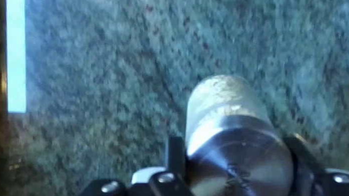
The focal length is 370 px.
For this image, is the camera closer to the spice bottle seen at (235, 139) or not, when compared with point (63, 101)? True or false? true
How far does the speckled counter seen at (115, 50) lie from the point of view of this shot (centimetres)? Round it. 31
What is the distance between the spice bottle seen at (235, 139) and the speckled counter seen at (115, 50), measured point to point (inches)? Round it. 7
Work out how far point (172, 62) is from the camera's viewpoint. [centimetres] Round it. 30
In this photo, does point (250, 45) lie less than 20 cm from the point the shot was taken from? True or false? false
